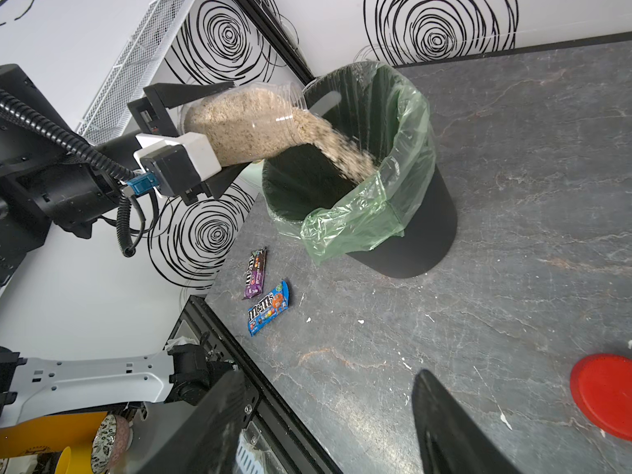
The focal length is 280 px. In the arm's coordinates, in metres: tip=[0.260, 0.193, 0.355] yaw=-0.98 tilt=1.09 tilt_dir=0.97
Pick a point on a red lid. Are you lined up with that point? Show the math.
Red lid: pixel (622, 397)
Spot straight below the gripper: (489, 391)
Gap right in the picture ≈ 0.116 m
Gap up in the picture ≈ -0.004 m
Picture right, in the arm's axes = (cos(yaw), sin(yaw)) = (cos(-0.98), sin(-0.98)) = (0.557, -0.830)
Picture up, in the arm's axes = (-sin(yaw), cos(yaw)) = (0.830, 0.557)
Move = gap right * picture right + gap up * picture up = 0.116 * (0.557, -0.830) + (-0.004) * (0.830, 0.557) = (0.061, -0.099) m
Target = tip + move = (0.260, 0.193) + (0.061, -0.099) = (0.321, 0.094) m
Distance to move = sqrt(0.061^2 + (-0.099)^2) = 0.116 m
Lined up (within 0.02 m)? 0.116 >= 0.02, so no
